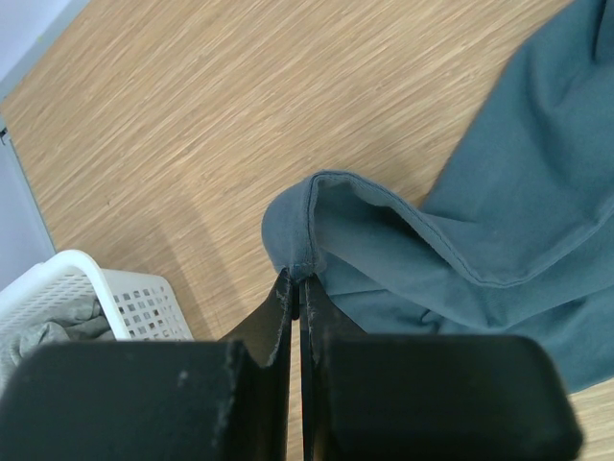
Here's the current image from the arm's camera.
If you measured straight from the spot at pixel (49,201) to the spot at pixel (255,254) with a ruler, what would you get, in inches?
12 inches or so.
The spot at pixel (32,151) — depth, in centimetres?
Roughly 46 centimetres from the viewpoint.
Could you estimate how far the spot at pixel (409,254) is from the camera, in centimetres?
The spot at pixel (409,254) sits about 24 centimetres away.
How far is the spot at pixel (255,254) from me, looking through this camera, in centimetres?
It's roughly 35 centimetres from the lens.
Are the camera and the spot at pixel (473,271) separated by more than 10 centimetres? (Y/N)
Y
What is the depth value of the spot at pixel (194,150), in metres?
0.37 metres.
